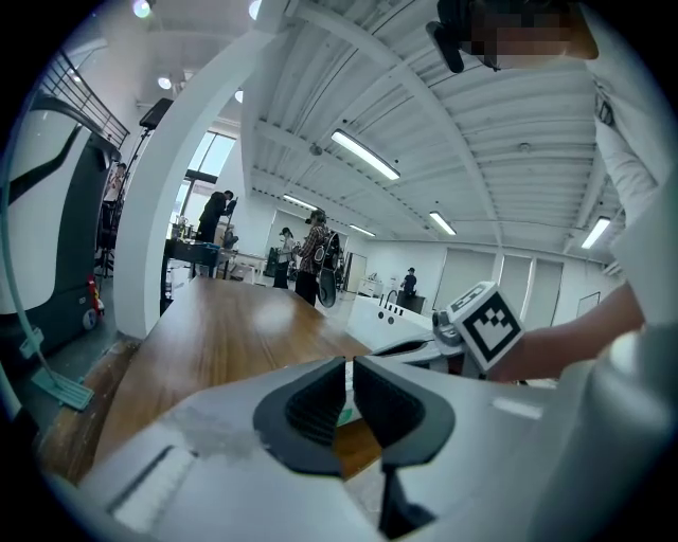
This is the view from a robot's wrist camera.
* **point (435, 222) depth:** 388.4 centimeters
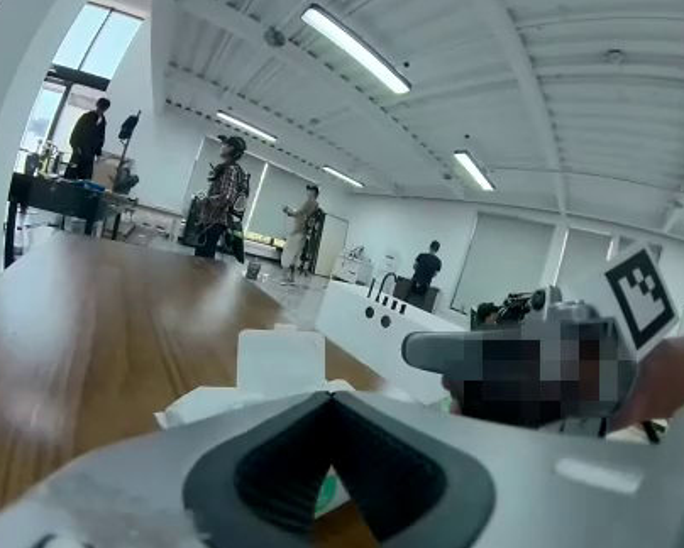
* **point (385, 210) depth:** 517.7 centimeters
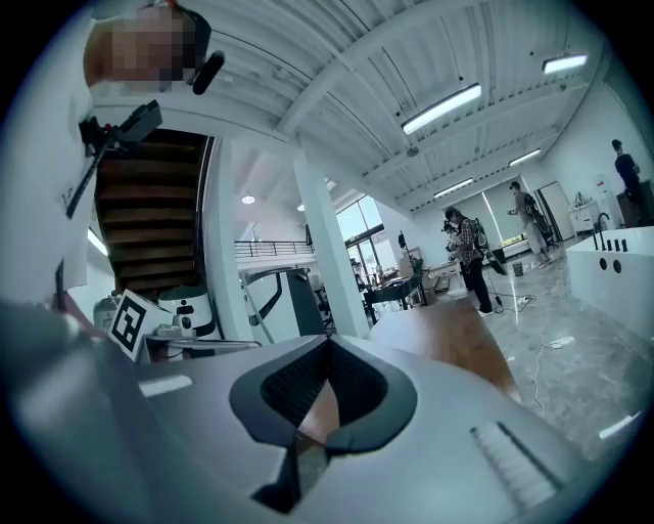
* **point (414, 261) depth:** 282.7 centimeters
